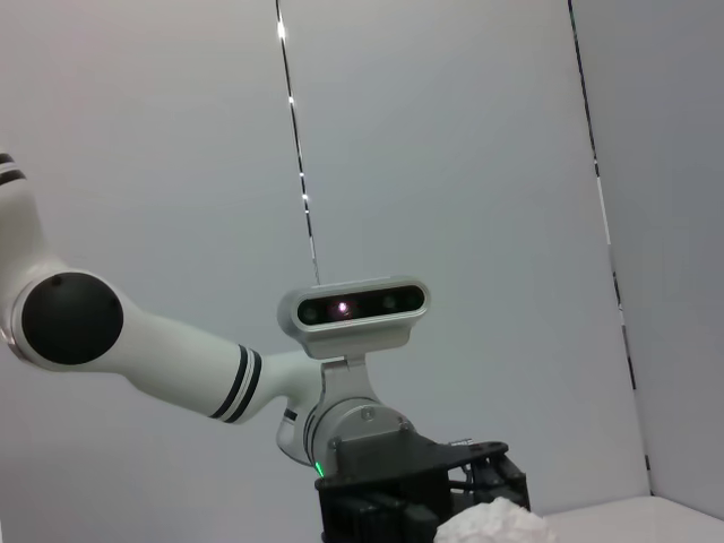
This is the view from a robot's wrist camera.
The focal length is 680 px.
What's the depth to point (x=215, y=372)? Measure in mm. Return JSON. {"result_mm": 513}
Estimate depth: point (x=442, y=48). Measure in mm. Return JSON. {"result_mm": 962}
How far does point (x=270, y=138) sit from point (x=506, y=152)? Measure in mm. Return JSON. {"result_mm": 327}
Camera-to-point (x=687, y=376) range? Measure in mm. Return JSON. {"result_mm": 837}
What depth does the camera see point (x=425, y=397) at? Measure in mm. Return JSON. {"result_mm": 918}
